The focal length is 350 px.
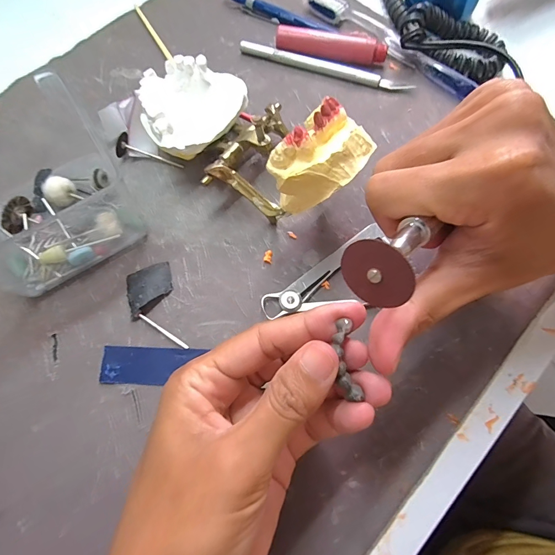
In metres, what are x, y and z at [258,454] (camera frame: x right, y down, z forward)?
(-0.007, 0.062, 0.123)

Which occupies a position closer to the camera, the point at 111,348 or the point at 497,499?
the point at 111,348

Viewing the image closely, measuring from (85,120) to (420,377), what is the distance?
29.0cm

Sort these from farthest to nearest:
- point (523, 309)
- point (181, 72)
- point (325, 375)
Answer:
point (181, 72)
point (523, 309)
point (325, 375)

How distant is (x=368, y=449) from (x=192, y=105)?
232 millimetres

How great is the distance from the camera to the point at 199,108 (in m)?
0.228

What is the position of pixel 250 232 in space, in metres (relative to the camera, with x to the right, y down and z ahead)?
(-0.018, -0.030, 0.232)

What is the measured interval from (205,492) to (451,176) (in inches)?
5.41

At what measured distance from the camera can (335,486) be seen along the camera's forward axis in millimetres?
182

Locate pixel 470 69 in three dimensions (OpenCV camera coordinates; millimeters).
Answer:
(147, -158, 267)

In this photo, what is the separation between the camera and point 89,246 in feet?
0.706

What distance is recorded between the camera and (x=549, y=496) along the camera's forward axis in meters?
0.363

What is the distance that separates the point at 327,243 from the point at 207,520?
16.3 centimetres

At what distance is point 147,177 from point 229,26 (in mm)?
164

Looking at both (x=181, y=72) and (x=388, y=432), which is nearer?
(x=388, y=432)

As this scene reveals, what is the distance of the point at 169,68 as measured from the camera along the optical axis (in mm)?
235

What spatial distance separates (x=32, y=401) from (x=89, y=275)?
77 mm

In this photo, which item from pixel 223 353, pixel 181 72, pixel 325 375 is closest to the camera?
pixel 325 375

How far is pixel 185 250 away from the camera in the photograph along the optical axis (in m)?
0.228

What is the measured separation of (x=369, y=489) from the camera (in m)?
0.181

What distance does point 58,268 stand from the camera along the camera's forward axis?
0.699ft

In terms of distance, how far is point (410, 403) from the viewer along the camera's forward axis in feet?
0.643

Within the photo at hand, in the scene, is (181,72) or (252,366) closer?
(252,366)
